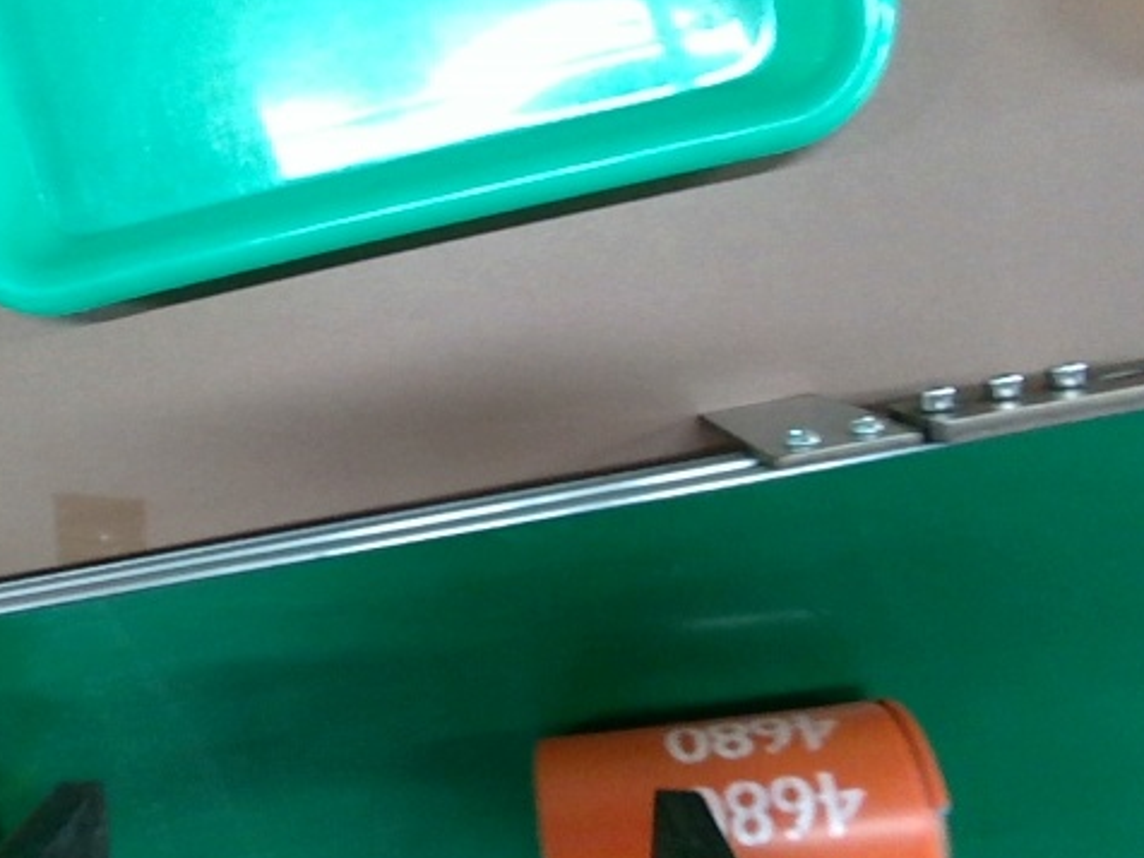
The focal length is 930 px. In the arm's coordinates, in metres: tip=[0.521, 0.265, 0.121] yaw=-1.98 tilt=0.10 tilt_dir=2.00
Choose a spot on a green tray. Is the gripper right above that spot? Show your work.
Green tray: pixel (164, 92)
Spot straight below the gripper: (419, 681)
Gap right in the image ≈ -0.074 m
Gap up in the image ≈ 0.146 m
Image right, in the arm's axes = (cos(yaw), sin(yaw)) = (cos(-1.98), sin(-1.98)) = (-0.398, -0.917)
Image up, in the arm's axes = (-sin(yaw), cos(yaw)) = (0.917, -0.398)
Move = gap right · image right + gap up · image up = -0.074 · (-0.398, -0.917) + 0.146 · (0.917, -0.398) = (0.163, 0.010) m
New position = tip + move = (0.521, 0.265) + (0.163, 0.010) = (0.684, 0.275) m
Distance to move = √(0.163² + 0.010²) = 0.163 m
Lined up (within 0.02 m)? 0.163 ≥ 0.02, so no
